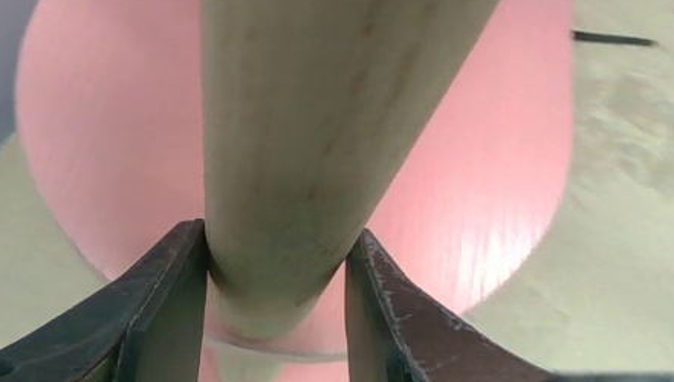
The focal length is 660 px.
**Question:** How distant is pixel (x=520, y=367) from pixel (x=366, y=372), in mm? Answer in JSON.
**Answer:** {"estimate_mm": 29}

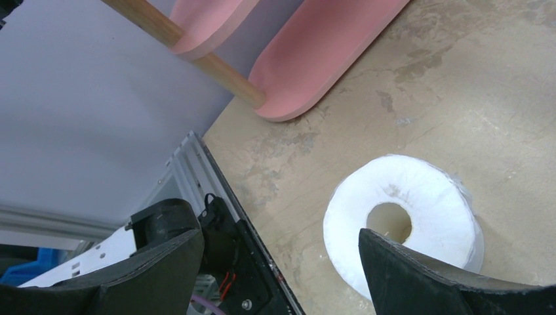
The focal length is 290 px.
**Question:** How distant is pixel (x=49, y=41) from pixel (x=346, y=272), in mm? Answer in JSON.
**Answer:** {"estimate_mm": 514}

